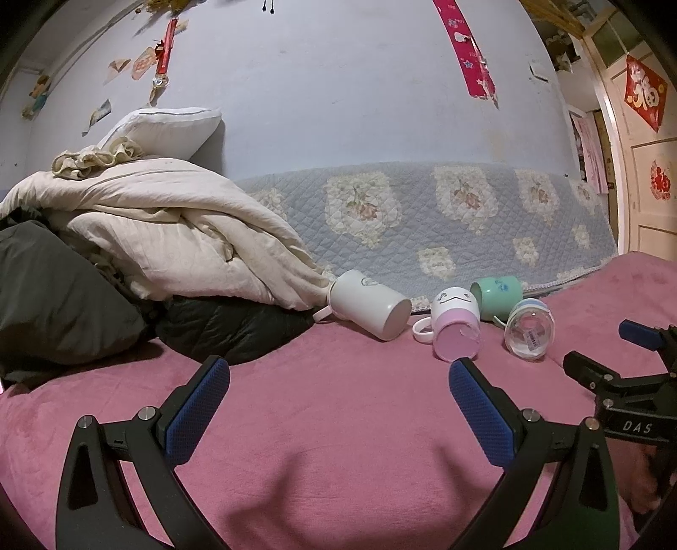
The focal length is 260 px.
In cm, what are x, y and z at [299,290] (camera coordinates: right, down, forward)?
(-6.3, 1.4, 43.7)

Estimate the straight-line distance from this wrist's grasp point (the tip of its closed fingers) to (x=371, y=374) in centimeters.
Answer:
18.0

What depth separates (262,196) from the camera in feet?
2.119

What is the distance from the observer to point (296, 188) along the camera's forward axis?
2.106 feet

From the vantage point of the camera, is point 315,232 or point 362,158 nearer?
point 315,232

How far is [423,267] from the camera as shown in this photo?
598 mm

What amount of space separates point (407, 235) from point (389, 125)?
1.180 feet

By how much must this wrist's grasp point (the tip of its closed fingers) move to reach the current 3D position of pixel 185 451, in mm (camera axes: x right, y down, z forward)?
(-50, 21, -69)

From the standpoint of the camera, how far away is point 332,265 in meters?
0.628

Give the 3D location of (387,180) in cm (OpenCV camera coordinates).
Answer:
(13.1, -26.5, 62.8)

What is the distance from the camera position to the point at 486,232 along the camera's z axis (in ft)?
1.978

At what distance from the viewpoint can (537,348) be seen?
27.1 cm

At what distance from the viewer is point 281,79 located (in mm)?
637

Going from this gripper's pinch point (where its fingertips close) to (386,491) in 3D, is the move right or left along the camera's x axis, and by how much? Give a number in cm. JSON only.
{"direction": "right", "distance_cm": 3.3}

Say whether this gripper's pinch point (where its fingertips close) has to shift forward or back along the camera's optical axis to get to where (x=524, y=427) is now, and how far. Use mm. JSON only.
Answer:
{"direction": "back", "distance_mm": 75}

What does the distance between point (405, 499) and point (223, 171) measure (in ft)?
2.838

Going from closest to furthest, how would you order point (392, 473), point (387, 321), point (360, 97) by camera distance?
point (392, 473)
point (387, 321)
point (360, 97)

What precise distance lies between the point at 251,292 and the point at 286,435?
0.227 meters

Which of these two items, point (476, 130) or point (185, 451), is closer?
point (185, 451)

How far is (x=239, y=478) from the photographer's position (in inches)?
5.46

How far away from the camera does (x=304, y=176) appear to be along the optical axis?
0.643m

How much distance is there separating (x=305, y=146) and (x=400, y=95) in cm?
34.6

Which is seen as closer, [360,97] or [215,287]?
[215,287]

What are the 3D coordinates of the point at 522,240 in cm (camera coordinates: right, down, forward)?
(52.5, -12.0, 59.2)

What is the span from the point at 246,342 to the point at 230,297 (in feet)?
0.222

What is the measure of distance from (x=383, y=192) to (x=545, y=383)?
0.554 m

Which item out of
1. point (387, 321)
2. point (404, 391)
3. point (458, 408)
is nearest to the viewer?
point (458, 408)
